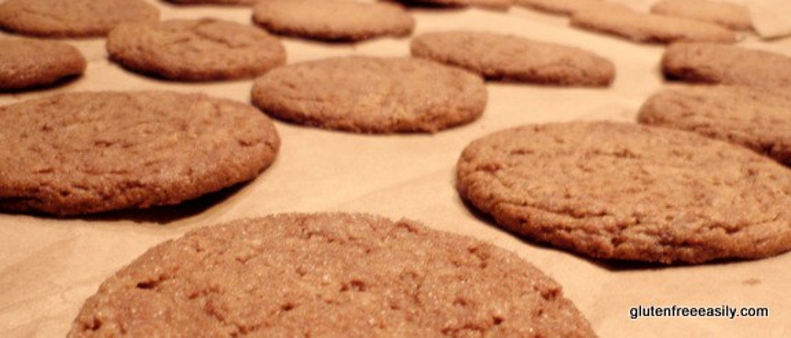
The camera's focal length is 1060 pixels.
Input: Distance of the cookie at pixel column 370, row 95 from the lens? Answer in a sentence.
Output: The z-distance from the camera to the cookie at pixel column 370, row 95 is 31.9 centimetres.
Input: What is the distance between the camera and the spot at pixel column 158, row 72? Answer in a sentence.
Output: The spot at pixel column 158, row 72 has a depth from the camera of 34.3 centimetres.
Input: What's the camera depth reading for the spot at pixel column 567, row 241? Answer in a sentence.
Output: The distance between the lens and the spot at pixel column 567, row 241 is 26.2 centimetres.
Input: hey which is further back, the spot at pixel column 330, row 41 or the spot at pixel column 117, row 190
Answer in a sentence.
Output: Of the spot at pixel column 330, row 41 and the spot at pixel column 117, row 190, the one with the larger depth is the spot at pixel column 330, row 41.
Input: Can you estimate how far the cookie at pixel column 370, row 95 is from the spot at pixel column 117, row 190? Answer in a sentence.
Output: The distance separating the spot at pixel column 117, row 190 and the cookie at pixel column 370, row 95 is roughly 8.6 centimetres.
